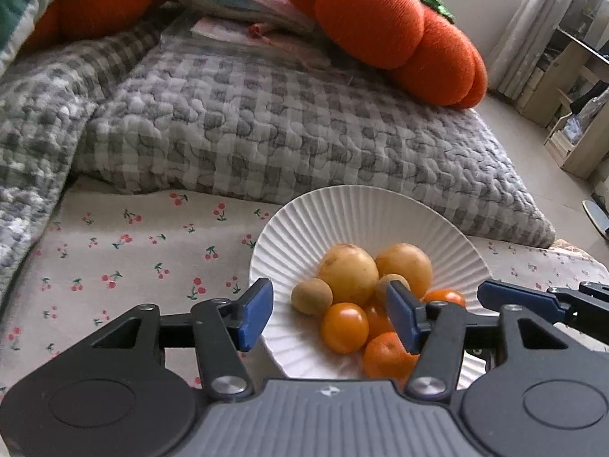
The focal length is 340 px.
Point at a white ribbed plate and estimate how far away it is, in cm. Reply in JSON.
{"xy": [368, 217], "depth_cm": 30.4}
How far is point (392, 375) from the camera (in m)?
0.195
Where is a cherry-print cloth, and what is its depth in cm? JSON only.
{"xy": [109, 254], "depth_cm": 23.1}
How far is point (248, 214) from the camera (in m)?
0.298
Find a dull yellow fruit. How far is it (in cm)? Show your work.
Position in the image: (348, 268)
Edges: (319, 265), (375, 285)
Apparent size = sqrt((375 - 319)^2 + (285 - 265)^2) = 59 px
Actual size: about 4.3 cm
Depth = focal length * actual size / apparent size = 340 * 4.3 / 59 = 24.8 cm
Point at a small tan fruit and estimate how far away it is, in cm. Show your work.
Position in the image: (313, 295)
Edges: (290, 296), (332, 296)
Apparent size = 332 - 290 = 42 px
Actual size: about 2.8 cm
Depth = focal length * actual size / apparent size = 340 * 2.8 / 42 = 22.7 cm
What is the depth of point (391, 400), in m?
0.053
